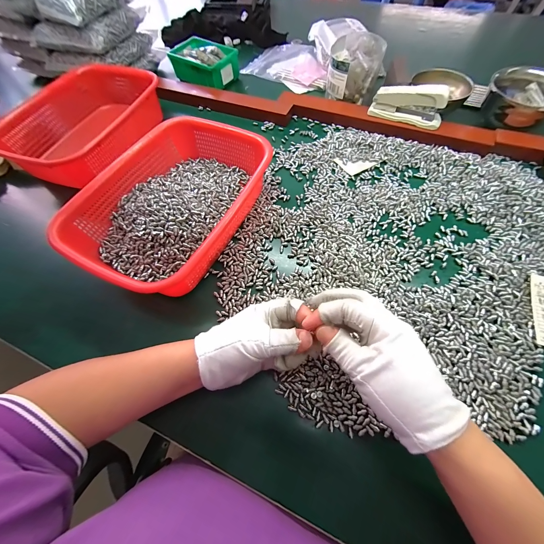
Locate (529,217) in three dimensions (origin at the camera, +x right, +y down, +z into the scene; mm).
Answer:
(368, -77, 329)

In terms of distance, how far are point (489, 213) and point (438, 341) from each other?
0.750 ft

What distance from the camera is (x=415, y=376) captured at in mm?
159

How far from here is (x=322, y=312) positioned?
19.5 cm

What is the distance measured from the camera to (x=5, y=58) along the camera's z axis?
87.7cm

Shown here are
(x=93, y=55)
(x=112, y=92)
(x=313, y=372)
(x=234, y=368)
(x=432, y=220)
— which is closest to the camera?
(x=234, y=368)

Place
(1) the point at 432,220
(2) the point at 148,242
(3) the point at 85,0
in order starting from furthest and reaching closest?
(3) the point at 85,0, (1) the point at 432,220, (2) the point at 148,242

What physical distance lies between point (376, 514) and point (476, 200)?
0.43 meters

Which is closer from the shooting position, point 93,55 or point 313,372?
point 313,372

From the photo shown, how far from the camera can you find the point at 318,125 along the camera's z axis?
0.48 metres

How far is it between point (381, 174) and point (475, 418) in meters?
0.36

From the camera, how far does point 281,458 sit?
0.906ft

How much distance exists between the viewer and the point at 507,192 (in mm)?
346

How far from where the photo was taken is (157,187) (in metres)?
0.36

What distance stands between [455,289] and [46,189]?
0.73m

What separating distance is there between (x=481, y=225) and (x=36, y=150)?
2.655ft

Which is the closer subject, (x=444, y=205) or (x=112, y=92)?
(x=444, y=205)

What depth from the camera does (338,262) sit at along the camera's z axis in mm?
318

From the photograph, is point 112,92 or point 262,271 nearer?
point 262,271

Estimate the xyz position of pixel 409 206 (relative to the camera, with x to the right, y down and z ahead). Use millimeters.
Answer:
(217, -104, 363)

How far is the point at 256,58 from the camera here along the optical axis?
60.7 cm

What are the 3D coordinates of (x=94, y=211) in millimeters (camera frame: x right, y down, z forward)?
(-250, -86, 325)

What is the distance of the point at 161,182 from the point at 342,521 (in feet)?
1.63
